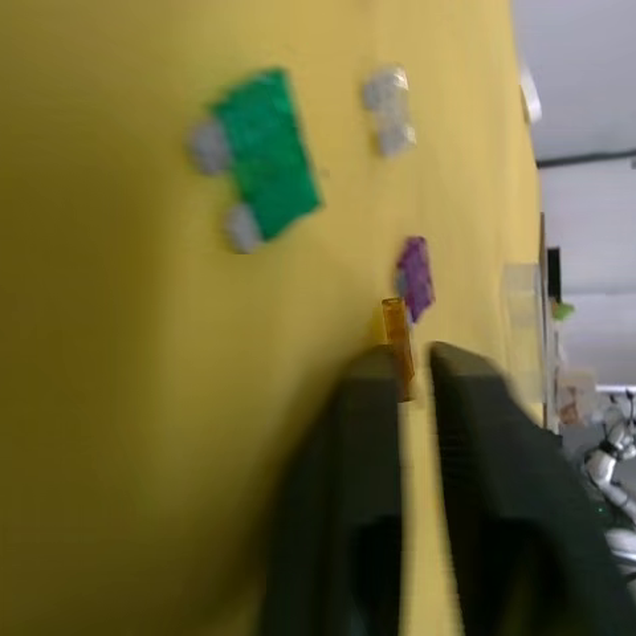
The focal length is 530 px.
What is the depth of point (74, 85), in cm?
4.5
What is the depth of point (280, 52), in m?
0.080
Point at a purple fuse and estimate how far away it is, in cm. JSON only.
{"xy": [415, 274], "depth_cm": 13.0}
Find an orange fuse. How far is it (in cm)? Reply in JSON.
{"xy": [396, 345], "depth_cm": 10.6}
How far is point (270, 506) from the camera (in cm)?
7.0
